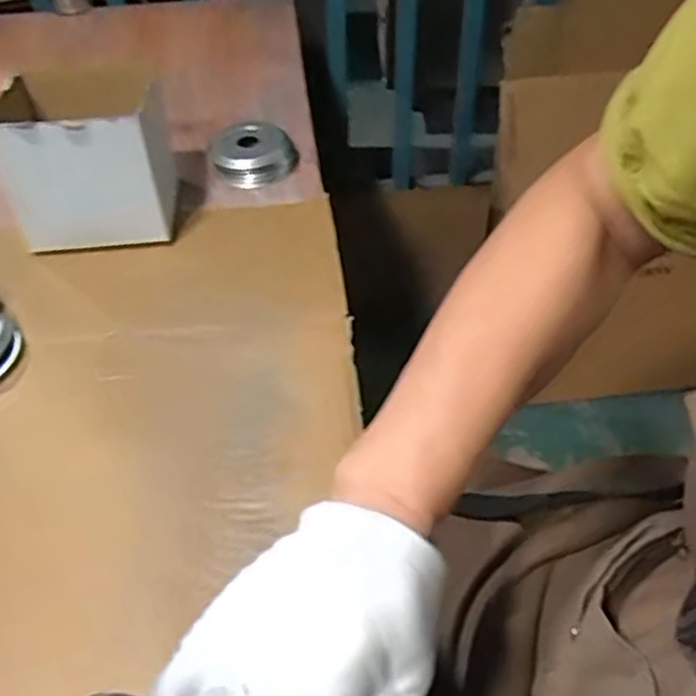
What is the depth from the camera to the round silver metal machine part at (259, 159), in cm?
74.6
